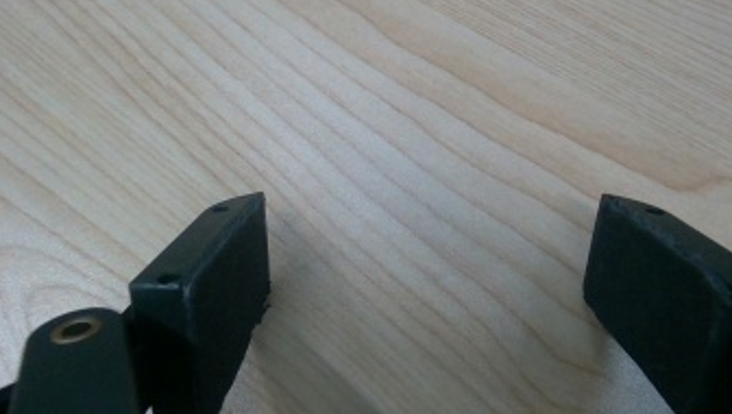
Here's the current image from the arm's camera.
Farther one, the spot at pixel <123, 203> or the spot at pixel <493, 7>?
the spot at pixel <493, 7>
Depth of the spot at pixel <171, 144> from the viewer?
~12.7 cm
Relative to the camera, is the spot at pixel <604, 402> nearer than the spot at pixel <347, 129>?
yep
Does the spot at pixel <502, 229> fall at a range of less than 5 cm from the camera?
nope
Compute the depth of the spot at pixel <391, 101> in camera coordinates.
~13.2 cm
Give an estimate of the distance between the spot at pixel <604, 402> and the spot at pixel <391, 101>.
~8.9 cm
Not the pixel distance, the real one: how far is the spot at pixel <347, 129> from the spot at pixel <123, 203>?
~6.0 cm
